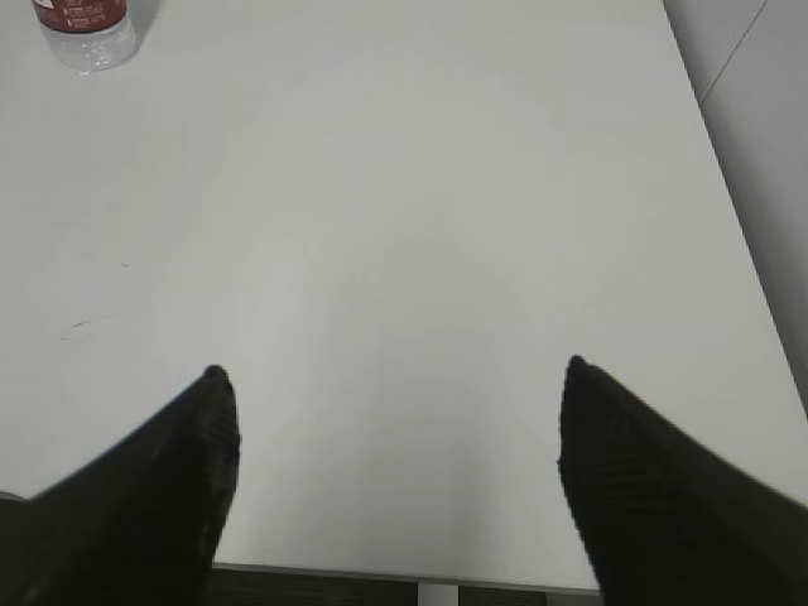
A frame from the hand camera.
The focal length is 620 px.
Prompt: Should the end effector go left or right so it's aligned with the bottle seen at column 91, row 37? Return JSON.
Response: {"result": "left"}

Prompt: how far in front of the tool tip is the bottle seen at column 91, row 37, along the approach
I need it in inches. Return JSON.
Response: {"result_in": 15.4}

